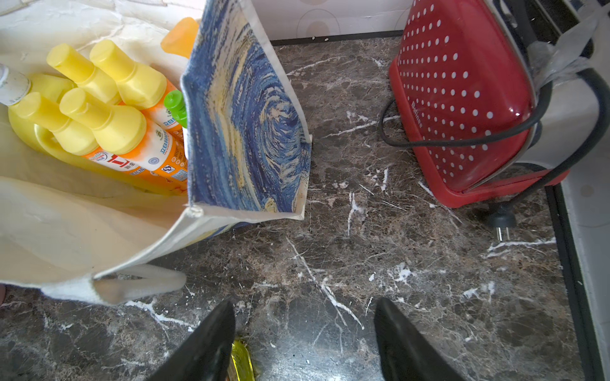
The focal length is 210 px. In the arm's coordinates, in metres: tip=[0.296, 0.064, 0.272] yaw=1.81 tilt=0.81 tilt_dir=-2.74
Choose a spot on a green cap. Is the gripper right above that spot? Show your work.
Green cap: at (174, 103)
Going straight down, the gripper lands at: (333, 280)
Offset right in the image ≈ -0.152 m
Offset up in the image ≈ 0.171 m
Image right, in the arm's axes = (cos(yaw), sin(yaw)) = (cos(1.81), sin(1.81)) = (-0.237, 0.972)
Image up, in the arm's axes = (-sin(yaw), cos(yaw)) = (-0.972, -0.237)
Move = offset right × image right + offset up × image up = -0.152 × (-0.237, 0.972) + 0.171 × (-0.972, -0.237) = (-0.130, -0.188) m
Goal = tip + move = (0.296, 0.064) + (-0.130, -0.188) = (0.166, -0.124) m
Length of the move = √((-0.130)² + (-0.188)²) = 0.229 m
Lined up (within 0.02 m)? 0.229 ≥ 0.02, so no
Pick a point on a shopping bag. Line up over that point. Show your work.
Shopping bag: at (83, 228)
Going straight down, the gripper lands at: (333, 280)
Offset right in the image ≈ -0.238 m
Offset up in the image ≈ 0.051 m
Image right, in the arm's axes = (cos(yaw), sin(yaw)) = (cos(1.81), sin(1.81)) = (-0.237, 0.972)
Image up, in the arm's axes = (-sin(yaw), cos(yaw)) = (-0.972, -0.237)
Move = offset right × image right + offset up × image up = -0.238 × (-0.237, 0.972) + 0.051 × (-0.972, -0.237) = (0.007, -0.243) m
Goal = tip + move = (0.296, 0.064) + (0.007, -0.243) = (0.303, -0.179) m
Length of the move = √(0.007² + (-0.243)²) = 0.243 m
Lined up before moving (within 0.02 m)? 0.243 ≥ 0.02, so no
